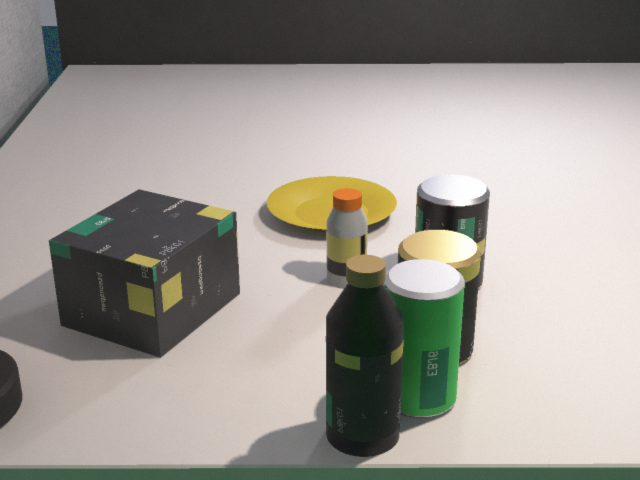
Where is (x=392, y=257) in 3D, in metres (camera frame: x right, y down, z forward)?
(0.081, 0.020, 1.096)

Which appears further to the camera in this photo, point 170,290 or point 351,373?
point 170,290

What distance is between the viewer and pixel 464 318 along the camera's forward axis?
0.877 m

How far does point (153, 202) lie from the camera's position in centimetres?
100.1

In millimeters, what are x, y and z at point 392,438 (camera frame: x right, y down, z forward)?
(59, 160, 790)

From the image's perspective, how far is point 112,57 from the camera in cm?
177.8

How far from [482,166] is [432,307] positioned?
0.595m

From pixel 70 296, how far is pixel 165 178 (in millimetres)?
389

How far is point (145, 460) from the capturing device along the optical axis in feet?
2.567

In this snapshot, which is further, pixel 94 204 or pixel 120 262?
pixel 94 204

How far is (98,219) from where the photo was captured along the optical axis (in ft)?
3.164

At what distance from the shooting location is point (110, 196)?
1.251 metres

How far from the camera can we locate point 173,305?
915mm

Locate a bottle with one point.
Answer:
[364,362]

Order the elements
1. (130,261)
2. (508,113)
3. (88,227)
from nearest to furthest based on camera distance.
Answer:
(130,261)
(88,227)
(508,113)

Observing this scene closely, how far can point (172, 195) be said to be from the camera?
1253 millimetres

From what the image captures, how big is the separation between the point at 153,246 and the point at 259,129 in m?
0.591

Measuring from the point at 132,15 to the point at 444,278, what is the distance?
1128mm
